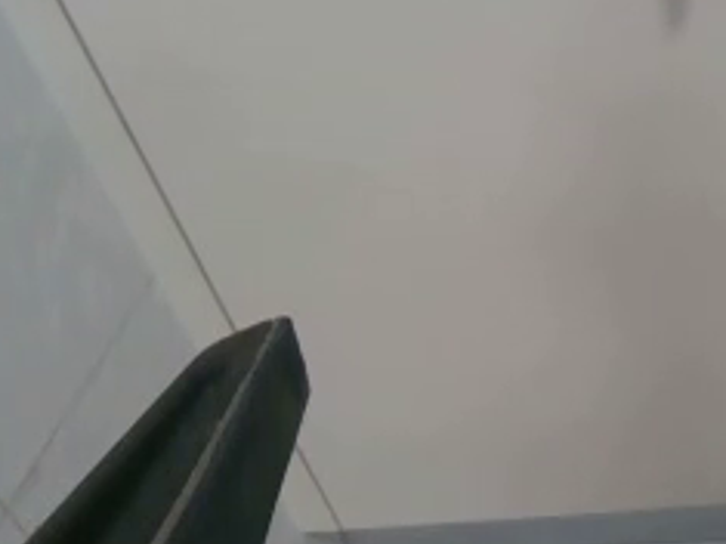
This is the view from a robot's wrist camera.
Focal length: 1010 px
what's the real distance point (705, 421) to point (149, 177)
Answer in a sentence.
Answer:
The distance of point (705, 421) from point (149, 177) is about 16.5 in.
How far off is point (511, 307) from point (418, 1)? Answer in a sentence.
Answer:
The estimated distance from point (511, 307) to point (418, 1) is 8.4 in.
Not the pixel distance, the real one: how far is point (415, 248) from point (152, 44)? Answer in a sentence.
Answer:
distance from point (415, 248) to point (152, 44) is roughly 7.6 in
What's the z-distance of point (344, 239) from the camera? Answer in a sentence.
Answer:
Point (344, 239) is at a depth of 26.8 in.
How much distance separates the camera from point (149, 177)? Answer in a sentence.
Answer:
The depth at point (149, 177) is 27.0 in.
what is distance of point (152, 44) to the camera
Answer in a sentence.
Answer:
From the viewpoint of this photo, point (152, 44) is 24.8 in away.
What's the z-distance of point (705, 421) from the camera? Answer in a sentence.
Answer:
From the look of it, point (705, 421) is 27.8 in from the camera.
